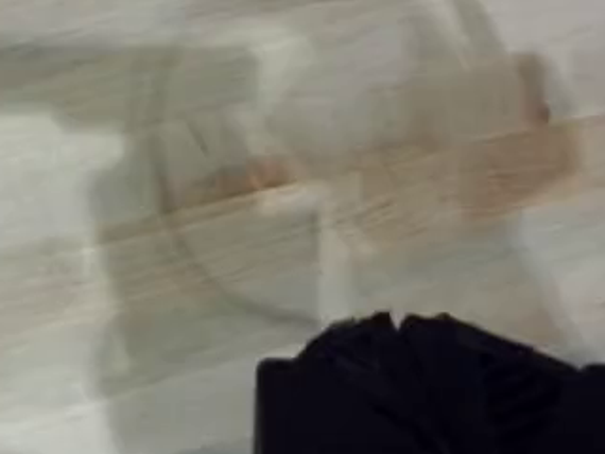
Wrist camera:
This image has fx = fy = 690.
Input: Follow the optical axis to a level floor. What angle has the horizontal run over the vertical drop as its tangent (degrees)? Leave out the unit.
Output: 18
